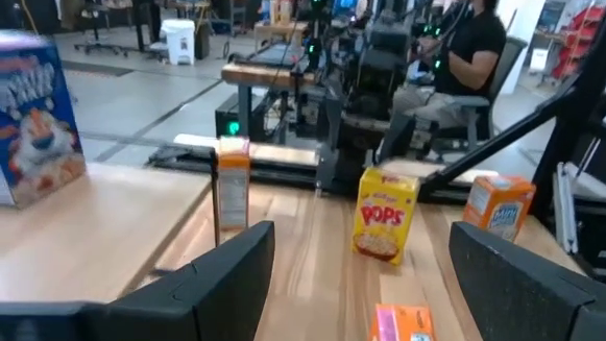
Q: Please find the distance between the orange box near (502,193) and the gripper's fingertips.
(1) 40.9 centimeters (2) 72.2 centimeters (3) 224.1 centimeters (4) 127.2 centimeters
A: 1
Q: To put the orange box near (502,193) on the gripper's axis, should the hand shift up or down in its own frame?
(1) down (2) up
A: 1
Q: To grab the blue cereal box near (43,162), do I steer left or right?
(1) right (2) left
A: 2
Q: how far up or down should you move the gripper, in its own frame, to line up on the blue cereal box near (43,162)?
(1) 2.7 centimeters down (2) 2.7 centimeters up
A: 1
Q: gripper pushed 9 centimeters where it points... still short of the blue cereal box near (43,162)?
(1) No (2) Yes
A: 2
